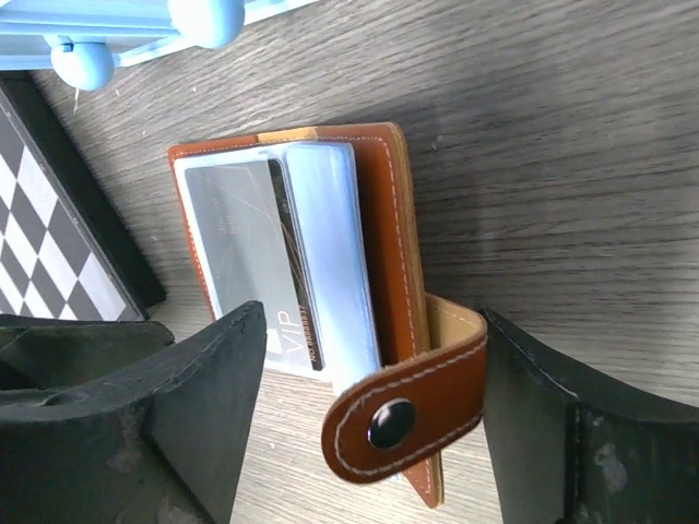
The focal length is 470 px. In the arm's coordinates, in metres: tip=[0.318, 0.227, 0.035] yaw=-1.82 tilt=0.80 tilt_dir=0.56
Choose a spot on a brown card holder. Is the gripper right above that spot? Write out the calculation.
Brown card holder: at (421, 322)
Spot straight below the gripper: (405, 293)
Gap right in the image ≈ 0.032 m
Gap up in the image ≈ 0.017 m (measured in the arm's xy plane; from this camera angle, the point appears below the landing spot)
Image right, in the arm's axes = (cos(yaw), sin(yaw)) = (cos(-1.82), sin(-1.82)) = (-0.247, -0.969)
Image up, in the arm's axes = (-sin(yaw), cos(yaw)) = (0.969, -0.247)
Move = gap right * image right + gap up * image up = 0.032 * (-0.247, -0.969) + 0.017 * (0.969, -0.247) = (0.009, -0.035) m
New position = tip + move = (0.318, 0.227) + (0.009, -0.035) = (0.327, 0.192) m
Length of the move = sqrt(0.009^2 + (-0.035)^2) = 0.036 m
Lined up (within 0.02 m)? 0.036 >= 0.02, so no
